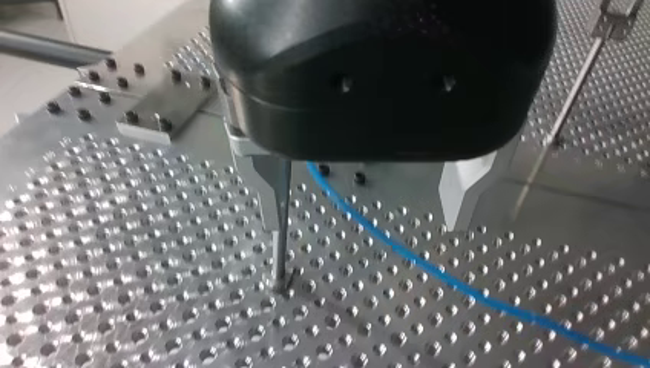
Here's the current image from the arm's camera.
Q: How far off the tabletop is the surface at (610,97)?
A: ~0.0 inches
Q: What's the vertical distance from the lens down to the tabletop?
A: ~9.4 inches
